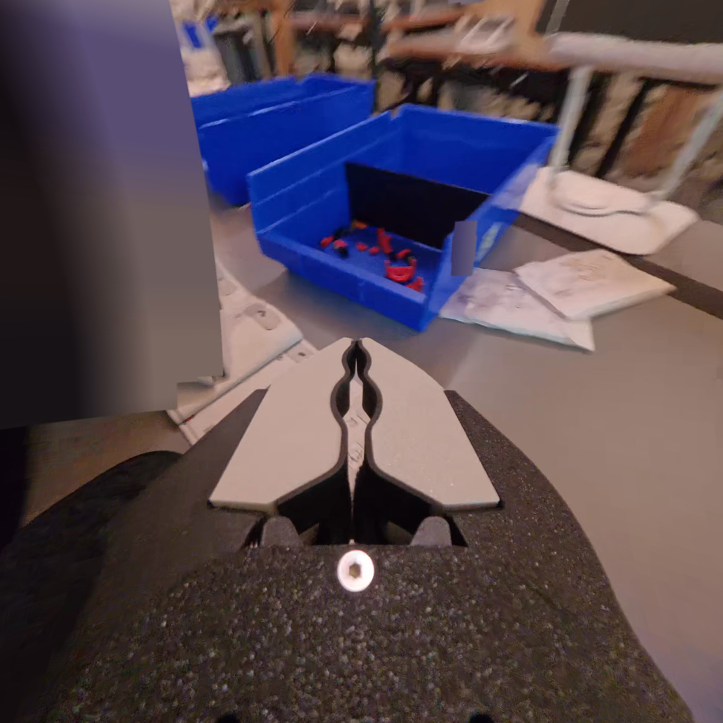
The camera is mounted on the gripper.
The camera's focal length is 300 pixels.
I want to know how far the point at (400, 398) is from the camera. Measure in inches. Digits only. 3.6
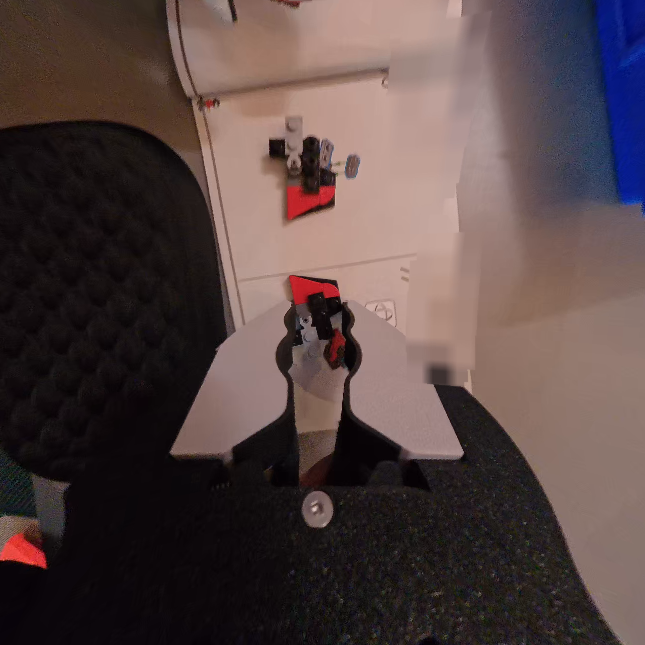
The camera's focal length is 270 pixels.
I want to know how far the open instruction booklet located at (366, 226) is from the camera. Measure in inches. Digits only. 5.6
